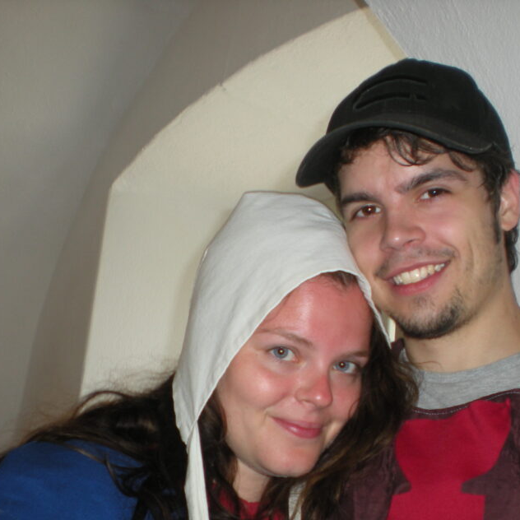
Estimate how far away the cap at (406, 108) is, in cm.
87.5
